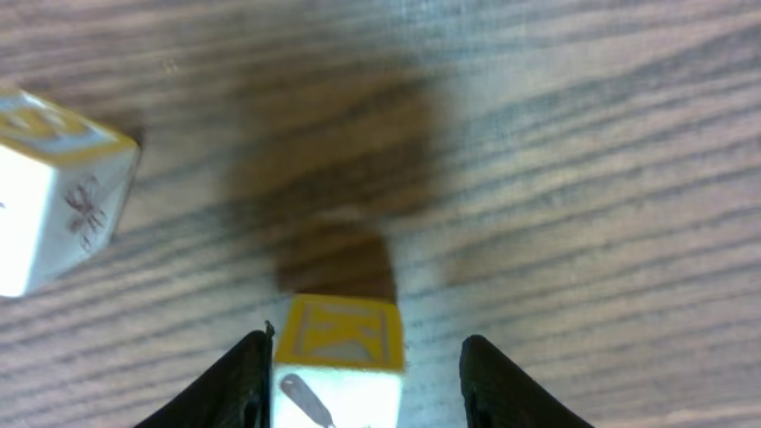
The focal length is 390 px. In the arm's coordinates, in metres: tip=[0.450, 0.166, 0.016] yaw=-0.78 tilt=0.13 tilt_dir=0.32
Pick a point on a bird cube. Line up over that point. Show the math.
Bird cube: at (339, 356)
Going straight down, the gripper lands at: (376, 354)
Gap right in the picture ≈ -0.008 m
Gap up in the picture ≈ 0.007 m
Picture right, in the arm's axes = (cos(yaw), sin(yaw)) = (cos(-0.78), sin(-0.78)) = (0.711, -0.703)
Picture up, in the arm's axes = (-sin(yaw), cos(yaw)) = (0.703, 0.711)
Move = gap right × picture right + gap up × picture up = -0.008 × (0.711, -0.703) + 0.007 × (0.703, 0.711) = (-0.001, 0.011) m
Target = tip + move = (0.450, 0.166) + (-0.001, 0.011) = (0.449, 0.177) m
Distance to move = √((-0.001)² + 0.011²) = 0.011 m
Already lined up (within 0.02 m)? 0.011 < 0.02, so yes
